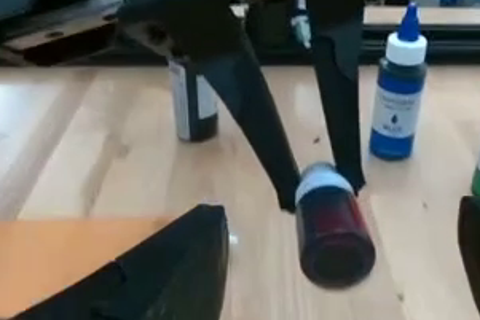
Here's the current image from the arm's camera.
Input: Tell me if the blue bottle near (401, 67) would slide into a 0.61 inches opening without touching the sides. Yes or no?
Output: No
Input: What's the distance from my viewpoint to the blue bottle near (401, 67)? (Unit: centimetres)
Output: 35.4 centimetres
